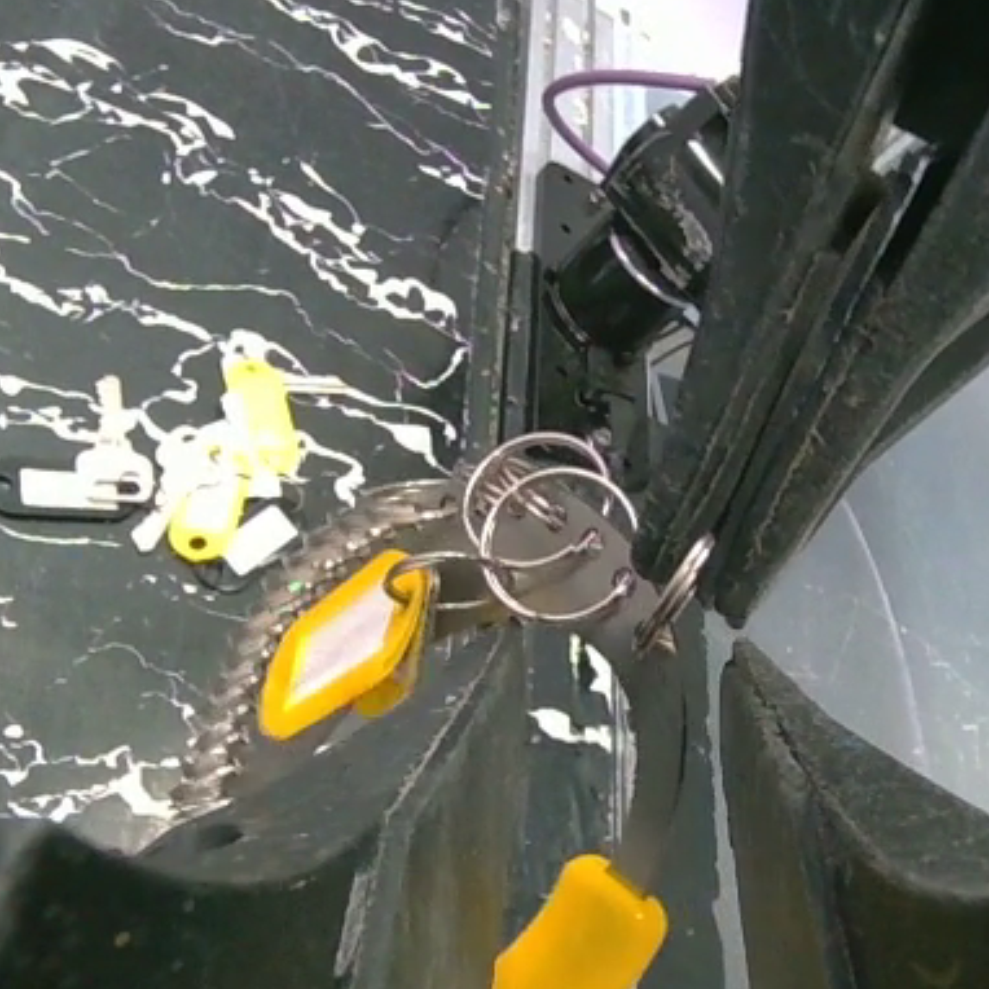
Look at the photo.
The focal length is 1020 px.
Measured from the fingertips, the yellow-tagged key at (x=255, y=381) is 30.3 centimeters away.
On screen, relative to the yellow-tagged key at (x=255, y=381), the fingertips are lower.
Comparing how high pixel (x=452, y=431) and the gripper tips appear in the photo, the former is higher.
